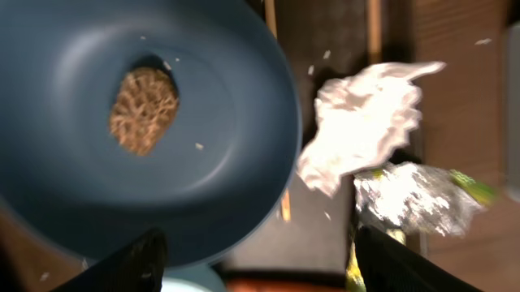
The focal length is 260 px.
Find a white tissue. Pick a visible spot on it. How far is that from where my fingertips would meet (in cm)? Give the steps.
Where the fingertips would meet: pixel (259, 239), depth ≈ 9.5 cm
White tissue: pixel (367, 114), depth ≈ 18.9 cm
Ahead = object depth − fingertip depth = 18.9 − 9.5 = 9.4 cm
Right of the fingertips ≈ 7.7 cm
Down from the fingertips ≈ -5.7 cm
Total distance = √(ahead² + right² + down²) = √(9.4² + 7.7² + (-5.7)²) = 13.4 cm
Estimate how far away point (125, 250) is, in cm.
7.3
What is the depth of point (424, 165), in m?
0.232
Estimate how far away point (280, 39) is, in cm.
19.1
